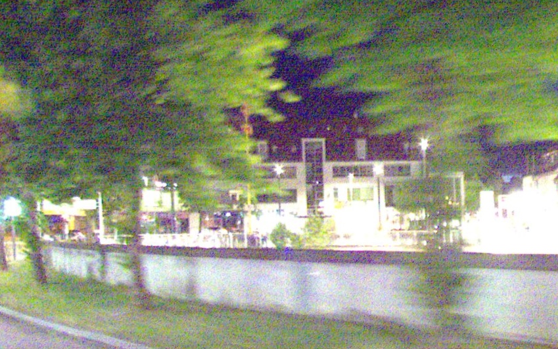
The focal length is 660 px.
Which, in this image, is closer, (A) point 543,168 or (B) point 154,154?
(B) point 154,154

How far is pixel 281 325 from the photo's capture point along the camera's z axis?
9.72 metres

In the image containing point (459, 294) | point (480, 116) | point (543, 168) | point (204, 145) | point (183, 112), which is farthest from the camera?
point (543, 168)

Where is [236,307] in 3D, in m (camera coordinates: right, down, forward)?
(-0.73, 2.30, 11.91)

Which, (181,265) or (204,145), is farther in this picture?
(181,265)

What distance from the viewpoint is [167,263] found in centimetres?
1439

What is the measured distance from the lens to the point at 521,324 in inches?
275

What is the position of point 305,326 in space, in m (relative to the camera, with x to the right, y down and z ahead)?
(0.39, 2.14, 9.45)

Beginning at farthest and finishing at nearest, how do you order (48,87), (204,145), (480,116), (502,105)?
(204,145)
(48,87)
(480,116)
(502,105)

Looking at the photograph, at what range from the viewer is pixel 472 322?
6.08 metres

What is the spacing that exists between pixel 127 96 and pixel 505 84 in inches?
284

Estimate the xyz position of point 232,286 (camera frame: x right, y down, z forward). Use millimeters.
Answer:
(-804, 1955, 12048)

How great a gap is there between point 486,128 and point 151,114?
754cm

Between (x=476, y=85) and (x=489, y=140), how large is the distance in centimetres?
150

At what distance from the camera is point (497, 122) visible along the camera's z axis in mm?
7813

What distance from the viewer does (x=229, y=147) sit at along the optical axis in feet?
38.6

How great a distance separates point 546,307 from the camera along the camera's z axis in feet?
22.1

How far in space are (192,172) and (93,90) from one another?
1966 mm

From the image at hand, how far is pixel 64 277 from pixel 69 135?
12017 mm

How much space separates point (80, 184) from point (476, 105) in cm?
891

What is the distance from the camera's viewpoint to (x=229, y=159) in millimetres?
12314

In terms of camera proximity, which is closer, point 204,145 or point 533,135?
point 533,135

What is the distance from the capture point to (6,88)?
12.5 meters
